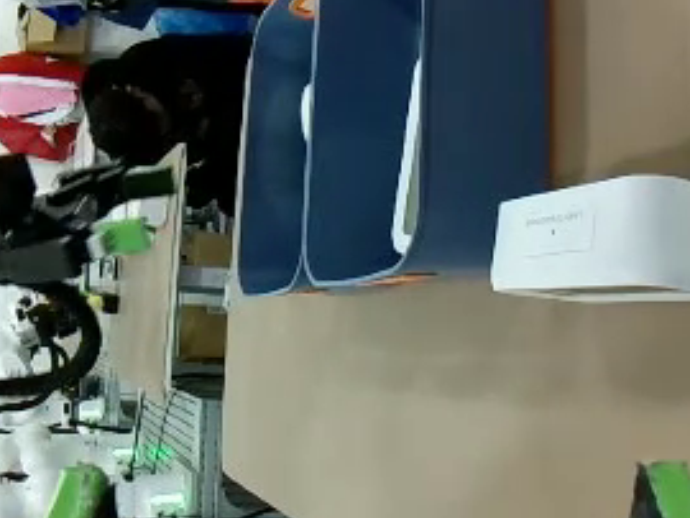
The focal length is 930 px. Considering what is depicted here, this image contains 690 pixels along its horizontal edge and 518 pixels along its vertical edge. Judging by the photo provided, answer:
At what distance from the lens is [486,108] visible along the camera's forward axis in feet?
1.762

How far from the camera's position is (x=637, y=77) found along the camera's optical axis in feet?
1.594

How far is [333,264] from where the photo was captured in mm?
692

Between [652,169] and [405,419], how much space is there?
336 mm

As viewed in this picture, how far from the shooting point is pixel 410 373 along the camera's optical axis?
732 millimetres

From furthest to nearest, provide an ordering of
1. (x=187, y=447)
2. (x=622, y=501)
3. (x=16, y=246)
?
(x=187, y=447) → (x=16, y=246) → (x=622, y=501)

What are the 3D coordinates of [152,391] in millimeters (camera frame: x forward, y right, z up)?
(2308, -490, -338)

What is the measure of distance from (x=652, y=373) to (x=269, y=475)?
703mm

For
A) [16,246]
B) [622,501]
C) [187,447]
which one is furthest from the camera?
[187,447]

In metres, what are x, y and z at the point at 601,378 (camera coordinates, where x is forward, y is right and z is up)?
(0.498, 0.142, -0.067)

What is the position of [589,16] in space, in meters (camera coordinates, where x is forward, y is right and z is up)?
(0.530, 0.146, 0.145)

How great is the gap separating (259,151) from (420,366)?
28.5 centimetres

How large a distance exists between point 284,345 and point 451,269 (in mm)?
541

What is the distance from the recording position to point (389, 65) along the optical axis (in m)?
0.724

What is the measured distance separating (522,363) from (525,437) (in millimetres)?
47

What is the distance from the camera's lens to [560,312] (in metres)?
0.540

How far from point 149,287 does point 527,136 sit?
75.20 inches

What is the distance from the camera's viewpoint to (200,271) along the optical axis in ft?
7.899

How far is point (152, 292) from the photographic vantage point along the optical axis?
2.310m

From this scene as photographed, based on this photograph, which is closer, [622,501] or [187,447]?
[622,501]

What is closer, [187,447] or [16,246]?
[16,246]

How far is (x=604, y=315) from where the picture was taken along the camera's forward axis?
1.634 feet
